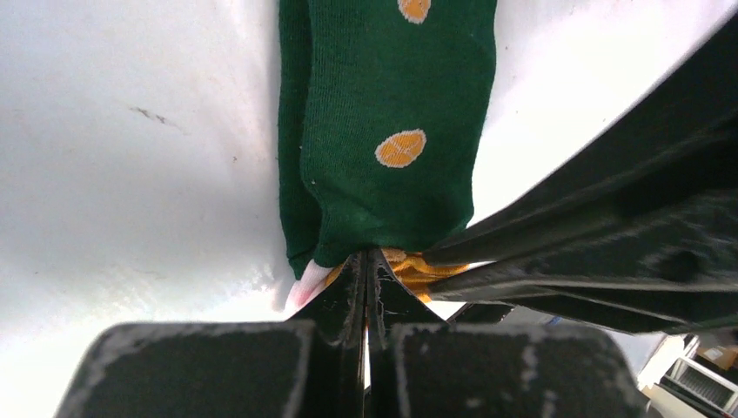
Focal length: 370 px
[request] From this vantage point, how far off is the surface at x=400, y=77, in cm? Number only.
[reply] 12.2
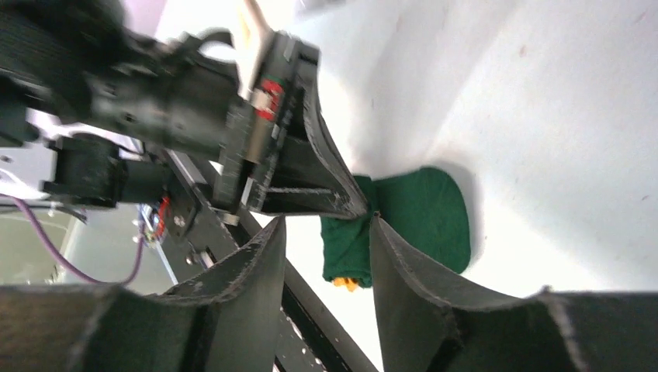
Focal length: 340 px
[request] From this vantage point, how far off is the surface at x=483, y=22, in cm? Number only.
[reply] 23.6
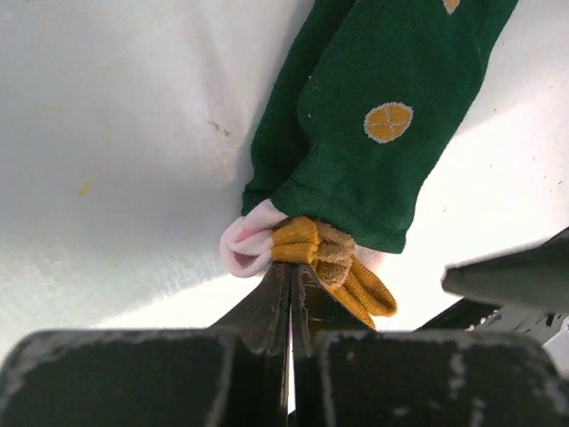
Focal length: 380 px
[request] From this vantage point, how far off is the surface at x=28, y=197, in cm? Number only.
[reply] 10.4
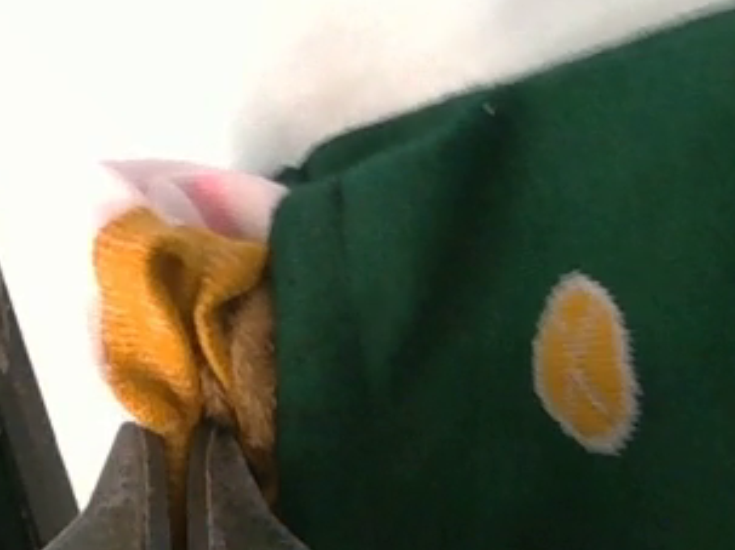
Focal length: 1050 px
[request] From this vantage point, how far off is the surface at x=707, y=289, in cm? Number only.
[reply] 12.0
